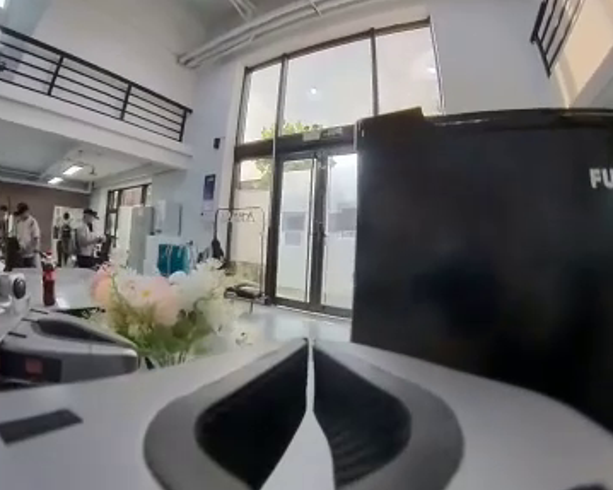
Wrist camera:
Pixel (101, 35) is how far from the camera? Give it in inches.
~108.3 inches.
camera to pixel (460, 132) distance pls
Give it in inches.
~6.5 inches.
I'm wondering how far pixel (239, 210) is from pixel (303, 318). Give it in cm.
~206.6 centimeters.
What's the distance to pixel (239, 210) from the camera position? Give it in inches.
~169.4 inches.
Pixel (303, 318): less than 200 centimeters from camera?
Nope.
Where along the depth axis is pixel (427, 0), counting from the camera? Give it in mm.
~2625 millimeters.
